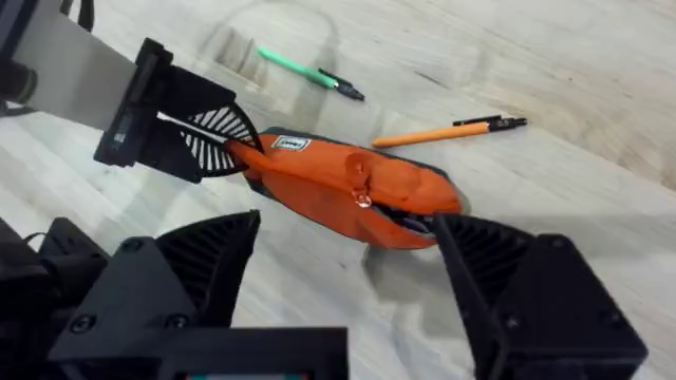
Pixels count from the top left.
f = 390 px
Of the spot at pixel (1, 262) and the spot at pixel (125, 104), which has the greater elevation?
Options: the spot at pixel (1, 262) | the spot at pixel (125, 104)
the spot at pixel (125, 104)

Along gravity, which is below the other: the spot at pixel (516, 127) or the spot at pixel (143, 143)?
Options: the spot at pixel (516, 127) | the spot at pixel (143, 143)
the spot at pixel (516, 127)

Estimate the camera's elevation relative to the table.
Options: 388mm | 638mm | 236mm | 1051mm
388mm

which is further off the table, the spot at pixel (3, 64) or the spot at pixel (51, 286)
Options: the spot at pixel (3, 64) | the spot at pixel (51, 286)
the spot at pixel (3, 64)

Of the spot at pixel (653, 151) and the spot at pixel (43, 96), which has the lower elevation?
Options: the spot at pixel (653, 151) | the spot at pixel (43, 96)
the spot at pixel (653, 151)

